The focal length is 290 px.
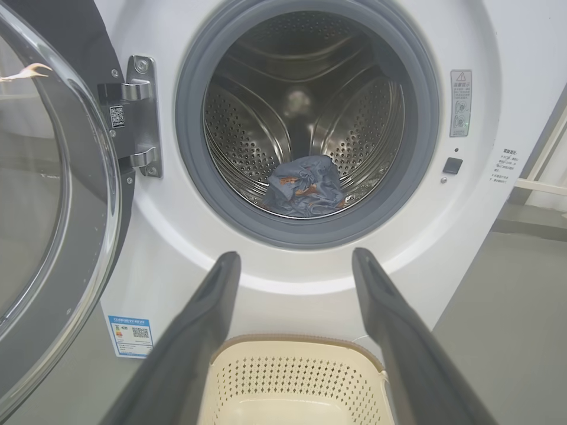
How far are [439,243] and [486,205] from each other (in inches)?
3.31

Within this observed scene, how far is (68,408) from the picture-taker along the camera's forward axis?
0.467 metres

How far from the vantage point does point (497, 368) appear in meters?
0.616

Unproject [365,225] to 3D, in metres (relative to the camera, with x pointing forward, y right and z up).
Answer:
(0.421, 0.125, -0.021)

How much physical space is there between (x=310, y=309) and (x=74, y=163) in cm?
38.0

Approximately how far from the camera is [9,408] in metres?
0.176

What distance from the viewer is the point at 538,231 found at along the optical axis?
4.288 ft

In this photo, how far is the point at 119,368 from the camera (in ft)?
1.763

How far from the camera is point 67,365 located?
0.529 meters

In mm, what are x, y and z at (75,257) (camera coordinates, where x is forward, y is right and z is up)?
(243, -170, -37)

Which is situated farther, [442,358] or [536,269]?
[536,269]

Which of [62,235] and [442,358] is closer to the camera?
[442,358]

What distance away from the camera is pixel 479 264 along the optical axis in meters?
1.020

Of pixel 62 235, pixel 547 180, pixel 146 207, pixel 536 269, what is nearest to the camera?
pixel 62 235

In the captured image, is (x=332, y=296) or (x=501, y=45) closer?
(x=501, y=45)

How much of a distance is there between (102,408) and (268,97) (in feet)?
2.211

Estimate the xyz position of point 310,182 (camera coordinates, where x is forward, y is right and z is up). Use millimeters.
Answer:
(522, 51, 53)

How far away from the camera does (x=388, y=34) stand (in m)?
0.309

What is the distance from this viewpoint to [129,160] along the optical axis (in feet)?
1.084

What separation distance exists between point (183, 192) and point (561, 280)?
1386 millimetres

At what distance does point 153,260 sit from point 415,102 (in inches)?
16.29

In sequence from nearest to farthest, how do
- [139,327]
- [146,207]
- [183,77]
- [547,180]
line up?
[183,77]
[146,207]
[139,327]
[547,180]

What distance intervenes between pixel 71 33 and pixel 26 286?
0.209m
